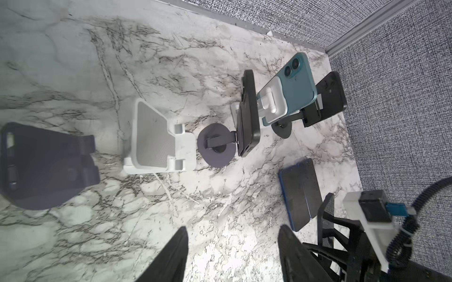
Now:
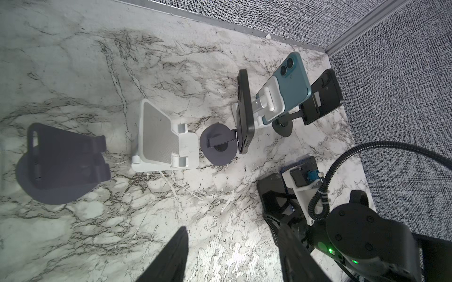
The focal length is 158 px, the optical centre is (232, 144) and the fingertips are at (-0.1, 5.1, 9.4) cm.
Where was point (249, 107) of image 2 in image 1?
[255, 112]
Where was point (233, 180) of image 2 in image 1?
[230, 182]
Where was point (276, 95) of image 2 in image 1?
[278, 96]
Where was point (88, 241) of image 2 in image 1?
[75, 249]
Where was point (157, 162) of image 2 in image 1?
[151, 167]
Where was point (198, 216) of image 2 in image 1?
[193, 220]
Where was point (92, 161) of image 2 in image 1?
[79, 163]
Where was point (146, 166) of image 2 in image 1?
[139, 171]
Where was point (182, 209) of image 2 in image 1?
[177, 213]
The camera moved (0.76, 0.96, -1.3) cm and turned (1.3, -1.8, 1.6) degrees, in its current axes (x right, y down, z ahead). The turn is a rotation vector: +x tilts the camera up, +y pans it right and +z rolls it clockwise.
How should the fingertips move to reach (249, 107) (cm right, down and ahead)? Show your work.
In image 1: (255, 112)
Lens distortion: small
Without the rotation = (255, 112) rotated by (-1.3, 1.8, -1.6) degrees = (259, 115)
Shift in x = 259 - 249 = 10 px
Pixels from centre = 259 - 232 = 27 px
Depth = (focal length * move right - pixels from centre * move ahead) / shift = (158 * 0.76 - 27 * (-1.3)) / 10 = (120.08 - (-35.1)) / 10 = 155.18 / 10 = 15.5 cm
Right of the camera = (x - centre x) * depth / focal length = (249 - 232) * 15.5 / 158 = 1.7 cm
Down from the camera = (y - centre y) * depth / focal length = (107 - 144) * 15.5 / 158 = -3.6 cm
From the fingertips = (right, down, depth) - fingertips = (1.7, -3.6, 15.5) - (-0.1, 5.1, 9.4) = (1.8, -8.7, 6.1) cm
Would the fingertips close on that exact spot? no
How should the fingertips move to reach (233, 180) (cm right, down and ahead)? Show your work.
In image 1: (230, 182)
Lens distortion: small
Without the rotation = (230, 182) rotated by (-1.3, 1.8, -1.6) degrees = (236, 186)
Shift in y = 186 - 180 = 6 px, too small to triangulate
Depth by eye ~ 33.7 cm
Right of the camera ~ 0.2 cm
Down from the camera ~ 7.1 cm
From the fingertips = (right, down, depth) - fingertips = (0.2, 7.1, 33.7) - (-0.1, 5.1, 9.4) = (0.3, 2.0, 24.3) cm
Would the fingertips close on that exact spot? no
